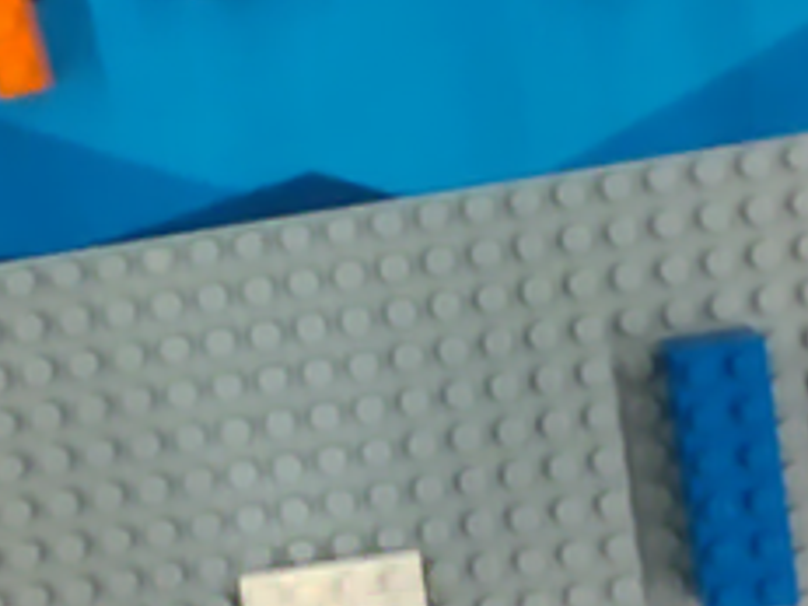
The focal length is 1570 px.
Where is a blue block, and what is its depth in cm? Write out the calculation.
Pixel: (715, 366)
Edges: (683, 481), (780, 466)
Apparent span = √((780 - 683)² + (481 - 466)²) = 98 px
True span ≈ 1.6 cm
Depth = focal length · true span / apparent span = 1570 · 1.6 / 98 = 25.6 cm
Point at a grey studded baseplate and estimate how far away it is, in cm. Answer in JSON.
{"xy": [124, 422], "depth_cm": 27.9}
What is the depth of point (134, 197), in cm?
27.4
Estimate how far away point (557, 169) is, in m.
0.275
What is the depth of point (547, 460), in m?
0.281
